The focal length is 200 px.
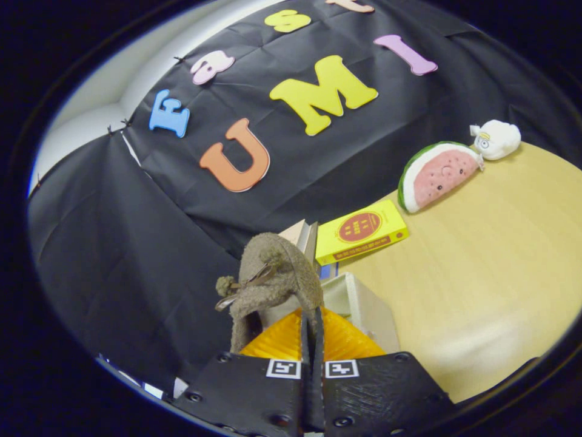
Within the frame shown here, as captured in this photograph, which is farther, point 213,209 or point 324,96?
point 213,209

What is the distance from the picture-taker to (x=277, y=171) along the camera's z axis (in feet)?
2.767

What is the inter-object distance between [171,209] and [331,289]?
1.012 meters

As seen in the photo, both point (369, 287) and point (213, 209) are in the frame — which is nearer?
point (369, 287)

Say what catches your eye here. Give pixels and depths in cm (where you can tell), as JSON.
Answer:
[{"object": "yellow book", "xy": [361, 233], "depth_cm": 51.8}, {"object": "small white plush toy", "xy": [496, 139]}, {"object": "watermelon-slice plush", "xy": [436, 175], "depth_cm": 41.5}, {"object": "pale storage box", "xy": [362, 301], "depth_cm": 24.3}, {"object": "lighter panel", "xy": [301, 233], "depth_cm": 67.1}, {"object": "wooden table", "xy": [502, 274]}]

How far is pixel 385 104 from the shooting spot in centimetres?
58.6

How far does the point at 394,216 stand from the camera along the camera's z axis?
49.6 cm

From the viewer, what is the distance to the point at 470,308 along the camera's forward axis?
193mm

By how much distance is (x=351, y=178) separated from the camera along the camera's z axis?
785mm

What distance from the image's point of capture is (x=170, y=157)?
89.2cm

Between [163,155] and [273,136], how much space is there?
2.204 feet

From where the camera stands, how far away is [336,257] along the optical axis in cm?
53.0

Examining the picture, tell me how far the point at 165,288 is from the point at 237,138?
896mm

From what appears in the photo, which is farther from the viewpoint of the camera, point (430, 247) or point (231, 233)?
point (231, 233)

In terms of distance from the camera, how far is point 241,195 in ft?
3.087

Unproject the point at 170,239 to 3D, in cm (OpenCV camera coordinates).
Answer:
(-65.2, 12.1, 88.9)

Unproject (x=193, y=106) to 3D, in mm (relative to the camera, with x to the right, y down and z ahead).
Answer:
(-526, -639, 728)

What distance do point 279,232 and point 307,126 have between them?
0.594 metres
